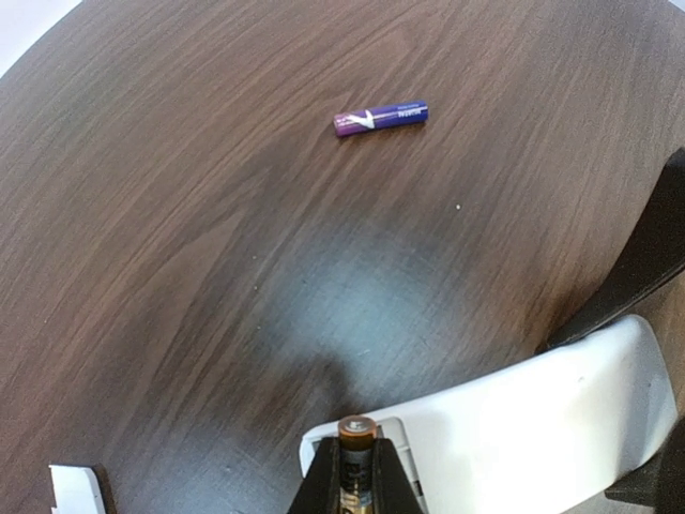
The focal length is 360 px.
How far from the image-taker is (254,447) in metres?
0.117

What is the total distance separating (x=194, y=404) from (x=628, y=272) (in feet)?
0.490

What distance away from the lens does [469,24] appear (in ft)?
0.613

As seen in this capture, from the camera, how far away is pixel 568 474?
0.086 meters

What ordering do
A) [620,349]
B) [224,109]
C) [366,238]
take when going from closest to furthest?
1. [620,349]
2. [366,238]
3. [224,109]

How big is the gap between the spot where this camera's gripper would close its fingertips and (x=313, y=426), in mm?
29

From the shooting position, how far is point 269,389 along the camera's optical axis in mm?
124

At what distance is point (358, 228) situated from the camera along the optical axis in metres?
0.142

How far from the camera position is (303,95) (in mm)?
170

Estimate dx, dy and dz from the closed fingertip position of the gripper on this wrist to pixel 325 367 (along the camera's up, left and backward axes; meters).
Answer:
(0.017, 0.010, -0.032)

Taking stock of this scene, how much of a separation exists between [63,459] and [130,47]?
0.281 metres

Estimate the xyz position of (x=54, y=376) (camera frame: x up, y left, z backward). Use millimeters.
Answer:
(-52, 144, -128)

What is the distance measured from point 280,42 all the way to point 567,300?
20.9cm

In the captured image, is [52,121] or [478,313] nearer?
[478,313]

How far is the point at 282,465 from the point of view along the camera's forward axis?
0.374ft

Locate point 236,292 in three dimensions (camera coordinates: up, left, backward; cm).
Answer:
(-1.0, 4.5, -13.7)

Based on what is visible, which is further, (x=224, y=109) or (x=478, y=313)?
(x=224, y=109)

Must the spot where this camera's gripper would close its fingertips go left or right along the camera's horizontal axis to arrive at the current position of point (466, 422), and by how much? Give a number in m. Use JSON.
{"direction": "right", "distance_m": 0.033}

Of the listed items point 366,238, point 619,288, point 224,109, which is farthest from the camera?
point 224,109

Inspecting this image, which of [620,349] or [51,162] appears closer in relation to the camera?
[620,349]

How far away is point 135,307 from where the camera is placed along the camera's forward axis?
13.7cm

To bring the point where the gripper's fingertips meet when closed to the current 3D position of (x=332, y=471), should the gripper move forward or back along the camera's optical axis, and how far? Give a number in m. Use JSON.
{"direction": "back", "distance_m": 0.019}

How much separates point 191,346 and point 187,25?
0.235 metres

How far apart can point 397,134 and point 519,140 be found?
6.0 centimetres

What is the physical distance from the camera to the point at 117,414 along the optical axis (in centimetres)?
12.2

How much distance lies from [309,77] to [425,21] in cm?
8.8

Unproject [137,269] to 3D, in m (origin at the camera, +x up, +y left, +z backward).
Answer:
(-0.001, 0.096, -0.143)
